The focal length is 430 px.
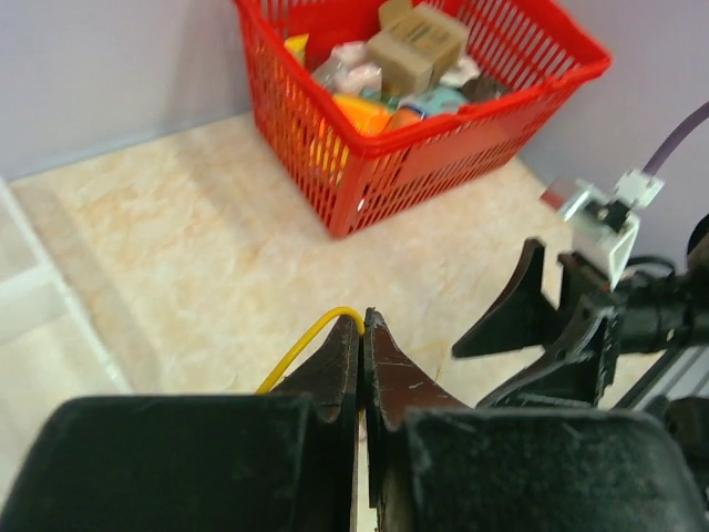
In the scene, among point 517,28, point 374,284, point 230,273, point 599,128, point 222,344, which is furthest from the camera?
point 599,128

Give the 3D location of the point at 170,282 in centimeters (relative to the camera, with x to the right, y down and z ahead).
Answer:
(-24.6, 2.0, 55.8)

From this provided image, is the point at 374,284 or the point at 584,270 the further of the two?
the point at 374,284

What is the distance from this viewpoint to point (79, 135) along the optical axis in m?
0.604

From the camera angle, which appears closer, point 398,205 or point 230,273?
point 230,273

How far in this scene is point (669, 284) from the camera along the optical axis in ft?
1.009

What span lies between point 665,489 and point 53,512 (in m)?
0.042

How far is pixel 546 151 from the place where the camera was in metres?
0.839

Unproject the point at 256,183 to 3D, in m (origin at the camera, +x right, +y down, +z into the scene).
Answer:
(-0.159, -0.128, 0.664)

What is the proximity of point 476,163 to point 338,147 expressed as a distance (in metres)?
0.293

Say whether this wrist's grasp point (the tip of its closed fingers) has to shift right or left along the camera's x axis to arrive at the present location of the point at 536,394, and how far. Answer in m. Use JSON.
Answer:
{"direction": "right", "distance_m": 0.123}

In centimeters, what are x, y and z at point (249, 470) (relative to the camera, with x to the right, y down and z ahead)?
(-0.8, 1.5, 3.1)

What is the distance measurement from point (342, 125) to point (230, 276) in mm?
267

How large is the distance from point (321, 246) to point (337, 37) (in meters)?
0.332

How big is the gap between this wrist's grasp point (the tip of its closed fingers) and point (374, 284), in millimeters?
472

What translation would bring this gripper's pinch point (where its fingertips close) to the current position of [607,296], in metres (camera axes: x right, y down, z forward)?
(0.156, 0.000, 0.123)

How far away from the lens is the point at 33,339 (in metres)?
0.487

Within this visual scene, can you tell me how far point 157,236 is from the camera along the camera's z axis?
23.03 inches

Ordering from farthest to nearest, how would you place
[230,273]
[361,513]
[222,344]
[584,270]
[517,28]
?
[517,28] > [230,273] > [222,344] > [361,513] > [584,270]

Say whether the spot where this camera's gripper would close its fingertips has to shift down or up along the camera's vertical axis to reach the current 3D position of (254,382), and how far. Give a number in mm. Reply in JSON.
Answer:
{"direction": "down", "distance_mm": 120}

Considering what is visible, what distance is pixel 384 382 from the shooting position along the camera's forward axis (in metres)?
0.085

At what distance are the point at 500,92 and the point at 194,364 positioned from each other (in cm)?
59.6

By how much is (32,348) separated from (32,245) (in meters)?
0.118

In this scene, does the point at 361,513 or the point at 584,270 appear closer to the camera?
the point at 584,270

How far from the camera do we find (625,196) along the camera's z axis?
265 mm

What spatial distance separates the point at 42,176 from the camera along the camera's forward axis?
1.941 feet

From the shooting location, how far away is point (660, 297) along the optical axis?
304 mm
